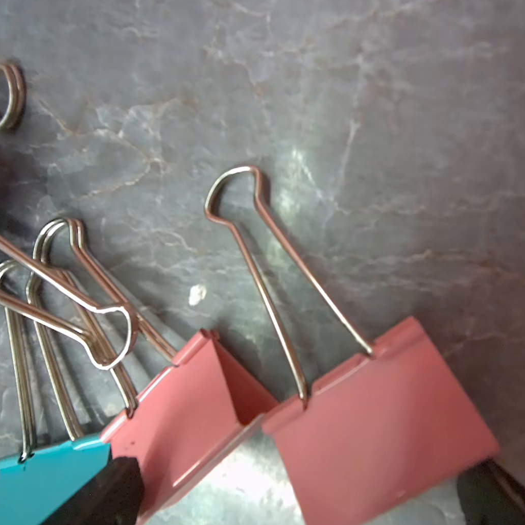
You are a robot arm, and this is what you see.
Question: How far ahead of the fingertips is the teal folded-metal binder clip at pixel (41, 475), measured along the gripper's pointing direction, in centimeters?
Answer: 1.7cm

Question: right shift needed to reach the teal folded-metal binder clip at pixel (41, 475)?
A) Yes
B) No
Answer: B

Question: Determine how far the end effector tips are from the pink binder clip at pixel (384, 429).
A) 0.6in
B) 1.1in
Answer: B

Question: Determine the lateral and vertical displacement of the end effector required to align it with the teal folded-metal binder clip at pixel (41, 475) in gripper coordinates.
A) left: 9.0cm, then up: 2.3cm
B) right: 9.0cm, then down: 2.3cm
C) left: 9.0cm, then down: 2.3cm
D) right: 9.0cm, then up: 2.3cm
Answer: C

